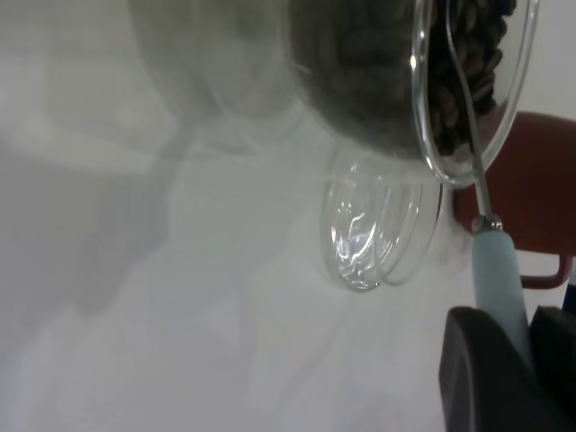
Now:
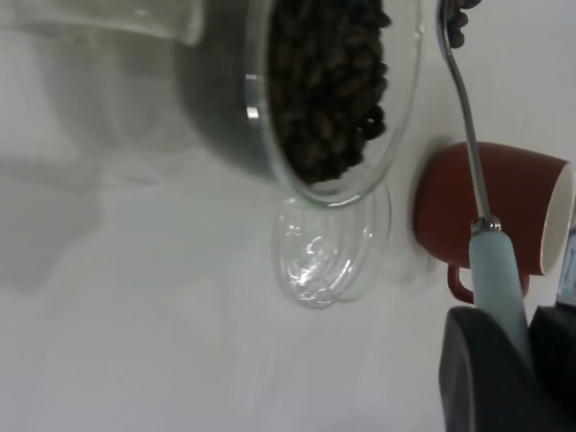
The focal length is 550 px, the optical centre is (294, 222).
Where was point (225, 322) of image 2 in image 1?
[274, 304]
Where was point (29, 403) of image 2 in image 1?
[77, 394]
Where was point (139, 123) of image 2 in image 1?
[199, 77]
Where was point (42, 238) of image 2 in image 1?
[96, 206]
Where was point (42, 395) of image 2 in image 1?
[91, 385]
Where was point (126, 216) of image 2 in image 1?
[182, 184]
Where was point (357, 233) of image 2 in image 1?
[402, 208]
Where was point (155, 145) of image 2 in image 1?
[214, 104]
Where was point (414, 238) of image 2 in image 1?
[453, 216]
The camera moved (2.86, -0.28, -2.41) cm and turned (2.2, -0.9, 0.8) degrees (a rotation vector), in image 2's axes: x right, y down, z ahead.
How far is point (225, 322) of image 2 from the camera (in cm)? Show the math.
In image 1: (274, 304)
Lens distortion: small
With the camera's turn undone = (274, 304) rotated by (-2.2, 0.9, -0.8) degrees = (284, 326)
Disparity in x = 284 - 225 = 59 px
Pixels from centre = 284 - 294 = -10 px
Depth = (focal length * move right - pixels from centre * move ahead) / disparity = (550 * 2.86 - (-10) * (-2.41)) / 59 = (1573 - 24.1) / 59 = 1548.9 / 59 = 26.3 cm
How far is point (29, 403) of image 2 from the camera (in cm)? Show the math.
In image 1: (77, 394)
Lens distortion: small
With the camera's turn undone = (77, 394) rotated by (-2.2, 0.9, -0.8) degrees = (87, 419)
Disparity in x = 87 - 29 = 58 px
Pixels from centre = 87 - 294 = -207 px
Depth = (focal length * move right - pixels from centre * move ahead) / disparity = (550 * 2.86 - (-207) * (-2.41)) / 58 = (1573 - 498.87) / 58 = 1074.13 / 58 = 18.5 cm
